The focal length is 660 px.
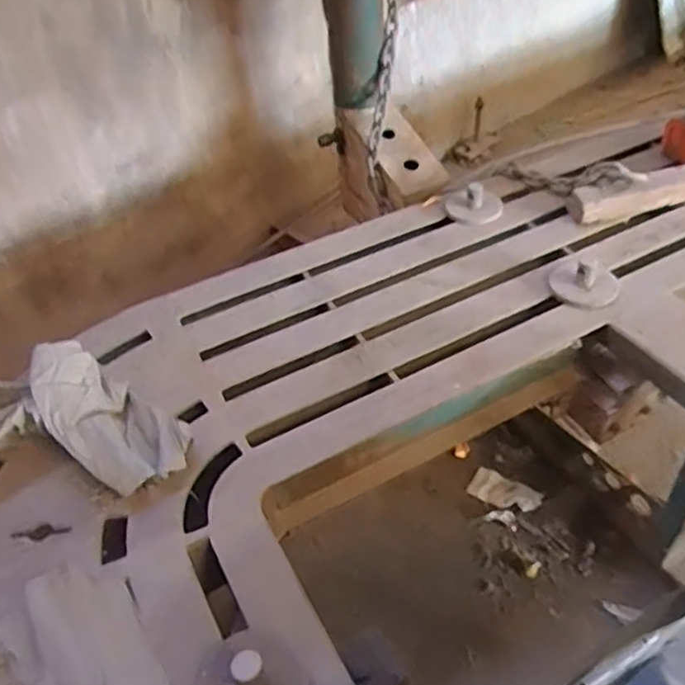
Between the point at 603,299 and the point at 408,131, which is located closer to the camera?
the point at 603,299

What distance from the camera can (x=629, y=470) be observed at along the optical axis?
1.709 m

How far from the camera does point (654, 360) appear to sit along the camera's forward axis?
3.674 feet

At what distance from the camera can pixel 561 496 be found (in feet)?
5.164

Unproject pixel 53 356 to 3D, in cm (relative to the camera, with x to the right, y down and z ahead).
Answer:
(-45.9, 2.3, 106.7)

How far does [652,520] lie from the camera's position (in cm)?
145.7

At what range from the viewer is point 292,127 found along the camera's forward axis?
2.396 m

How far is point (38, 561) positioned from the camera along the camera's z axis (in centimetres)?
95.8

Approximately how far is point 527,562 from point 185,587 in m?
0.868

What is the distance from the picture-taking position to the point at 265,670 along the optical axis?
2.563 ft

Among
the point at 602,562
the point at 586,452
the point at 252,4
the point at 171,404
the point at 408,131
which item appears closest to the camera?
the point at 171,404

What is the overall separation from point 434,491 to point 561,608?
385 millimetres

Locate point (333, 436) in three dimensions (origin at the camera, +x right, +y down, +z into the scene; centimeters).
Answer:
(-1.5, 15.2, 107.0)

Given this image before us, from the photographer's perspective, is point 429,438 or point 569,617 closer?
point 429,438

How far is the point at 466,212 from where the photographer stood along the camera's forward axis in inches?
61.02

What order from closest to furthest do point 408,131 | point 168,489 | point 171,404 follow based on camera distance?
point 168,489
point 171,404
point 408,131

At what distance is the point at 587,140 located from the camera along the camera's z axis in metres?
1.698

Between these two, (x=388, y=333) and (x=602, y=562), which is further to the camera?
(x=602, y=562)

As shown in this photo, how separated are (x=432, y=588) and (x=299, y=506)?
48.7 centimetres

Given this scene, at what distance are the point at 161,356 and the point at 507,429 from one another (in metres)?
0.945

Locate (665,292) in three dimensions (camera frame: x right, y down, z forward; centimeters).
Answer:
(63.4, -9.8, 127.3)

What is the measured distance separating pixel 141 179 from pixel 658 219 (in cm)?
151.0

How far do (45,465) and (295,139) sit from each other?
1.659 m
